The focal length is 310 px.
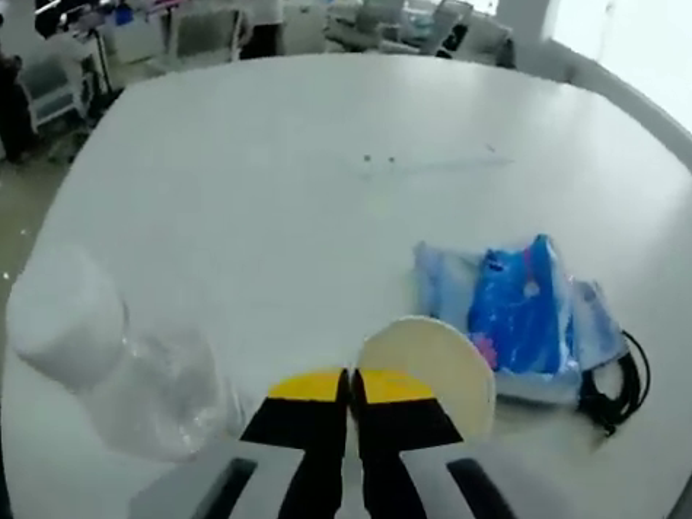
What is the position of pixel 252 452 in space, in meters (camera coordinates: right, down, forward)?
(-0.023, 0.048, 0.062)

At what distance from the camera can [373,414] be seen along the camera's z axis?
83mm

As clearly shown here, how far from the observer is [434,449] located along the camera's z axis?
64 millimetres

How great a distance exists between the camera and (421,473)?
55 millimetres

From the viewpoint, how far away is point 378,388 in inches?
3.85

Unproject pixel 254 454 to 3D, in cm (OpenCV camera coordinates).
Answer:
(-2.2, 4.8, 6.2)

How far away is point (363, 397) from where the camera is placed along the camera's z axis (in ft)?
0.311

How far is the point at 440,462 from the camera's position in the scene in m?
0.058

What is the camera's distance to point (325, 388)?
96 millimetres

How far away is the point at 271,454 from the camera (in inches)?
2.48

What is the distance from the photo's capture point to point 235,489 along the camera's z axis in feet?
0.162

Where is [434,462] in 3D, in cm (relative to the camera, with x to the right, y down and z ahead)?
(2.0, 4.8, 5.9)
